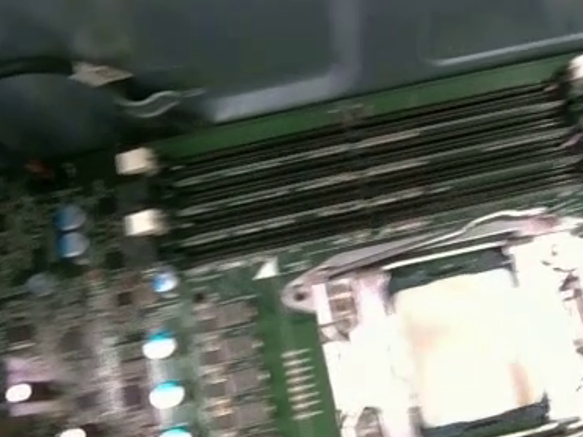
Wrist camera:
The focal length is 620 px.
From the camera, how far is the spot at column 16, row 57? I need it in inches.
The spot at column 16, row 57 sits about 6.6 inches away.
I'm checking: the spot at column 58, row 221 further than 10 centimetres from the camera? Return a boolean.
True
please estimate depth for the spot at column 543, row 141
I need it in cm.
I'd estimate 20.1 centimetres.
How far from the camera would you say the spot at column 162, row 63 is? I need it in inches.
It's roughly 7.3 inches from the lens.
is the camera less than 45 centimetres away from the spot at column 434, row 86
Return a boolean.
True
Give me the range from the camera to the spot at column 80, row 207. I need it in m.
Maybe 0.216 metres.
